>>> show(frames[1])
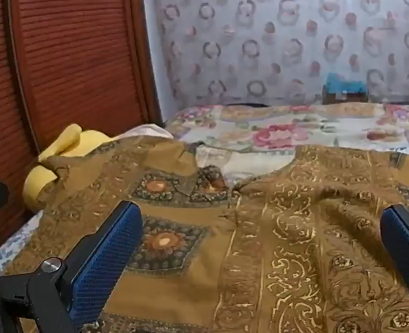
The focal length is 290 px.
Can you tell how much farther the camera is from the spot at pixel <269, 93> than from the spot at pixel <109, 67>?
~0.93m

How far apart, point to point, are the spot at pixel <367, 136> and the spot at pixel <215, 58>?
~1.49m

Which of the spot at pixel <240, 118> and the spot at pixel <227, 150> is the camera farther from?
the spot at pixel <240, 118>

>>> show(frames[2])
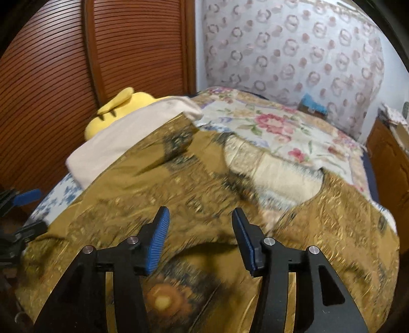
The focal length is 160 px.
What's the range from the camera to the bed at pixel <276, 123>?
~0.88m

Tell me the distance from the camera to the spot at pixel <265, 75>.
~1.50m

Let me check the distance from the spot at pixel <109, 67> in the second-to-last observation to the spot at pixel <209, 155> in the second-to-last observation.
~0.95m

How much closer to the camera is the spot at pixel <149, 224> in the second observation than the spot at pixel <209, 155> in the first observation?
0.45m

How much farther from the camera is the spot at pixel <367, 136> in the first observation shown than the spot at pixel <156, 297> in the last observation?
0.97m

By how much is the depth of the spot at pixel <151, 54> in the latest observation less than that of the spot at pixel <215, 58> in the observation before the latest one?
1.49m

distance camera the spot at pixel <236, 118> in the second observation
~0.91m

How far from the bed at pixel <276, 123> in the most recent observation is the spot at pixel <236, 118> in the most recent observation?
~0.26m

